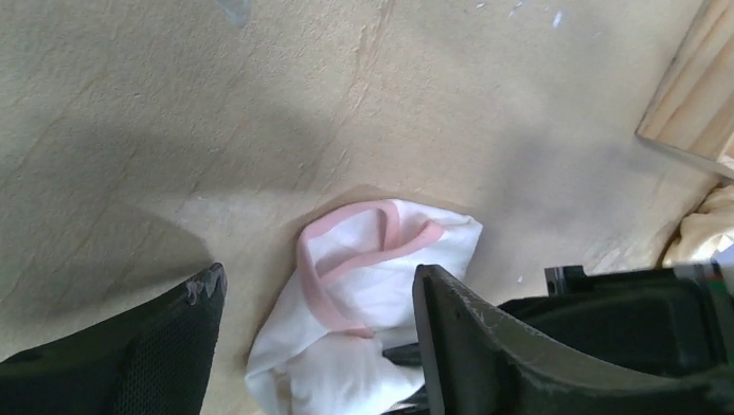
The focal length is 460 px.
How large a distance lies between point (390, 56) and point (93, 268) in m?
0.116

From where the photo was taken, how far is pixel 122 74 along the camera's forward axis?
0.111 meters

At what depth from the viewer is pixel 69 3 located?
0.322ft

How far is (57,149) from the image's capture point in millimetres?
110

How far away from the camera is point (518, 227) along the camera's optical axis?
10.61 inches

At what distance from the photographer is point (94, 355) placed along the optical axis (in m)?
0.074

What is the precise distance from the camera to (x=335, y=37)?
0.466 ft

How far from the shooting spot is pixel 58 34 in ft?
0.326

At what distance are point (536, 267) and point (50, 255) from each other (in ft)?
0.910

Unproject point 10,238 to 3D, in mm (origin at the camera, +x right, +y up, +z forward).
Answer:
(-91, -8, 112)

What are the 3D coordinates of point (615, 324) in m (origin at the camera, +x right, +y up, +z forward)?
(0.084, -0.039, 0.156)

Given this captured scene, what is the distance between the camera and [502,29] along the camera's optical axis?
0.186 m

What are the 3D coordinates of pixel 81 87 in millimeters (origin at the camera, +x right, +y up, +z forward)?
(-69, 29, 107)

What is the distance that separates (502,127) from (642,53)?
0.394 feet

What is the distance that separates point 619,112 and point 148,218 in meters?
0.273

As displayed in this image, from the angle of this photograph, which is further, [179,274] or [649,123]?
[649,123]

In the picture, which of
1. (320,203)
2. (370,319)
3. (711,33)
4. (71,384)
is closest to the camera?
(71,384)

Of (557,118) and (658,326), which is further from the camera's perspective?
(557,118)

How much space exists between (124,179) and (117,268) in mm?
29

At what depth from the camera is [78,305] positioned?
131 millimetres

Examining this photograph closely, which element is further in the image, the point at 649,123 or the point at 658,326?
the point at 649,123

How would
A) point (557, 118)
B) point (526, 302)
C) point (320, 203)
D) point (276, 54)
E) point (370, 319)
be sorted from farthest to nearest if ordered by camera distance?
1. point (557, 118)
2. point (526, 302)
3. point (370, 319)
4. point (320, 203)
5. point (276, 54)
